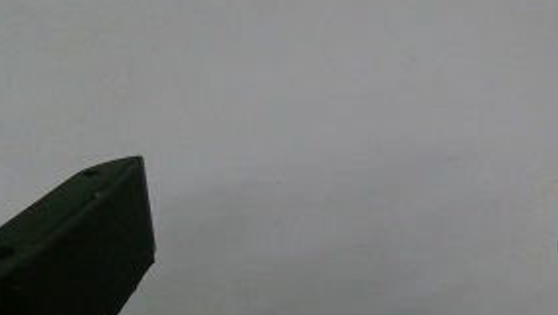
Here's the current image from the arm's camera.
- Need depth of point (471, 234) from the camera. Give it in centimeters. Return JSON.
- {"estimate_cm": 14.3}
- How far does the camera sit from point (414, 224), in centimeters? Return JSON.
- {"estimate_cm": 14.5}
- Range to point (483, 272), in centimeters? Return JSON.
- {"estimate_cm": 13.6}
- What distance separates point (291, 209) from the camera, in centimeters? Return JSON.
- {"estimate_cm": 14.7}
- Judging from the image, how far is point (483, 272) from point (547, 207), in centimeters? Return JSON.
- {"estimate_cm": 3.9}
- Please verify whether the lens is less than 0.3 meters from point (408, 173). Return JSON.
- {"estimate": true}
